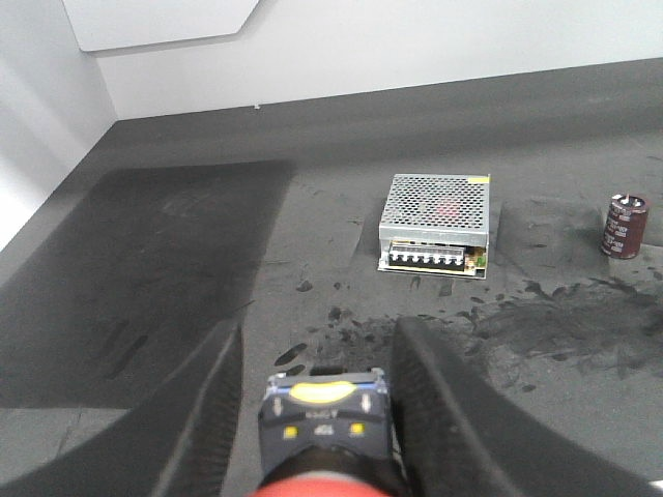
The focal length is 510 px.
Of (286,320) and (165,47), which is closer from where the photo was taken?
(286,320)

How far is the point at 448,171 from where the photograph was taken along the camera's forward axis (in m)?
0.639

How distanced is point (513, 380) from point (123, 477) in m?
0.352

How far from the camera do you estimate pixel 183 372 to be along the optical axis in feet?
0.304

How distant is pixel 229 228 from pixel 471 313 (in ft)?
0.941

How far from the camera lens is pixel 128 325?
0.462 metres

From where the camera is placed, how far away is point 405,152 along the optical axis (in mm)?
697

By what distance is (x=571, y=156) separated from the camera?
63.2 cm

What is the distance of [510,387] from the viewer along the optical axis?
14.22 inches

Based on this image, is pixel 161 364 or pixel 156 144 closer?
pixel 161 364

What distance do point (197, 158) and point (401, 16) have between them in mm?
412

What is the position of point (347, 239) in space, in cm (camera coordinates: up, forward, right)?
(-1.4, 53.5, 3.0)

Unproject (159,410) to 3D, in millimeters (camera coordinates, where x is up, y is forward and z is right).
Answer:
(-29, 80, -25)

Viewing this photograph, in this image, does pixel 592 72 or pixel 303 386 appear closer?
pixel 303 386

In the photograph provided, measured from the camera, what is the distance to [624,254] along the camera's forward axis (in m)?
0.458

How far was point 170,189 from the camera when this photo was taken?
2.240ft

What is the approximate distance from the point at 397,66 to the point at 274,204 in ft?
1.386
